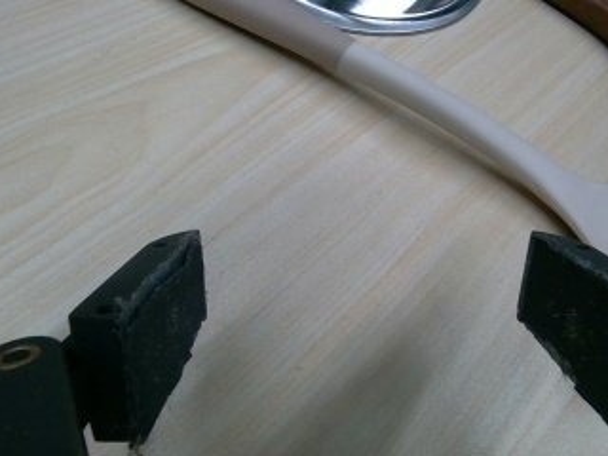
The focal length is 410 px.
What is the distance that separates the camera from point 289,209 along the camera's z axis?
0.143 meters

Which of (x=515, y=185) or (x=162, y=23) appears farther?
(x=162, y=23)

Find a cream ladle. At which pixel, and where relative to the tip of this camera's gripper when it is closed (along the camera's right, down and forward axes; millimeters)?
(494, 143), offset (56, -39, 38)

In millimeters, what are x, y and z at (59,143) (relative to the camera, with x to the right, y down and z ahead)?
(-85, -30, 148)

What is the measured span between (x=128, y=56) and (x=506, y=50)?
17.5 cm

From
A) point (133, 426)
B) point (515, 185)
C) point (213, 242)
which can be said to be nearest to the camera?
point (133, 426)

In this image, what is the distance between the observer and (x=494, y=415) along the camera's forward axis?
4.51 inches

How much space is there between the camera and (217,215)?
0.139 metres

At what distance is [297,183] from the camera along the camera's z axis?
0.148 meters

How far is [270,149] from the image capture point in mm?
155

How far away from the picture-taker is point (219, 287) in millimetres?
127

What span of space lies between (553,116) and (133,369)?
0.191 metres

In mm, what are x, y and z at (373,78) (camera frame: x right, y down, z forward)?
(27, -58, 160)

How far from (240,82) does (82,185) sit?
2.84 inches

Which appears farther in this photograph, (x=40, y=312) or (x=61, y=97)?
(x=61, y=97)

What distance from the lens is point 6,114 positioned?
15.2 centimetres

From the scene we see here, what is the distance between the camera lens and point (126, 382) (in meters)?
0.067

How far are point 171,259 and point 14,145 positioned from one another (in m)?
0.104
